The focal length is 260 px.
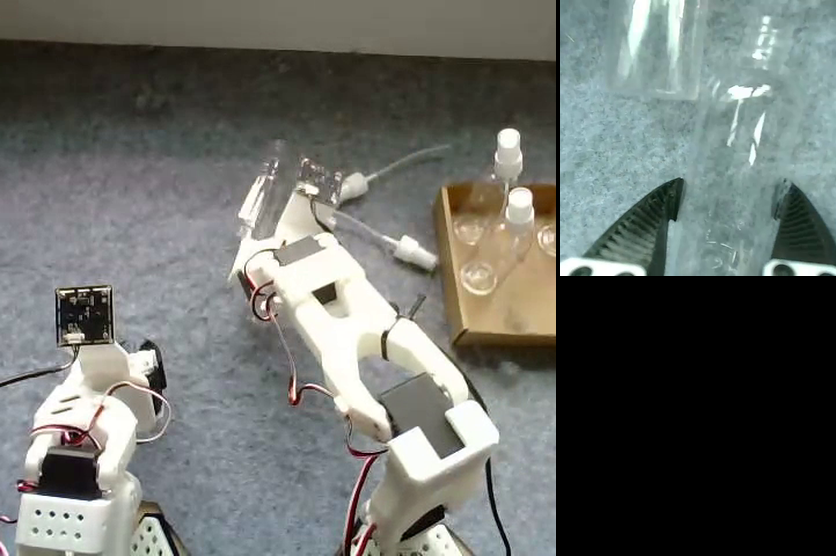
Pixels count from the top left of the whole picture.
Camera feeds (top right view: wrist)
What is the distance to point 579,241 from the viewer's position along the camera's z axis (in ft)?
0.564

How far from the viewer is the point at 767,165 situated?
127 millimetres

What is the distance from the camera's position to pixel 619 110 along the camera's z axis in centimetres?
15.4

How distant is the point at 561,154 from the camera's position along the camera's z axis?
0.171m

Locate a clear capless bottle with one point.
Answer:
(738,173)

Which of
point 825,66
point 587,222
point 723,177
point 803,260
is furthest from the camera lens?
point 587,222

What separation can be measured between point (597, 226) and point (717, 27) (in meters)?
0.136

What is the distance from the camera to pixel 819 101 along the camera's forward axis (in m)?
0.116

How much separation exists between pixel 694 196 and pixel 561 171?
91mm

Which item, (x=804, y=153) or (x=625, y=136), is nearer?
(x=804, y=153)

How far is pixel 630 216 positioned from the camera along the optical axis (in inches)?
3.87

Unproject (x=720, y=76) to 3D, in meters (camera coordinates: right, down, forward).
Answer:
(0.012, -0.031, 0.131)

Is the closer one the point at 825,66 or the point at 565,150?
the point at 825,66

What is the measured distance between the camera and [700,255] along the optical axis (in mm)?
144

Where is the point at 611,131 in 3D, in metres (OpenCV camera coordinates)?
(-0.051, -0.004, 0.157)

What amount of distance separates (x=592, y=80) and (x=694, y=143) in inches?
2.91

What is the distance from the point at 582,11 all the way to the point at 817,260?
173 millimetres

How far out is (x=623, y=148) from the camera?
15.5cm
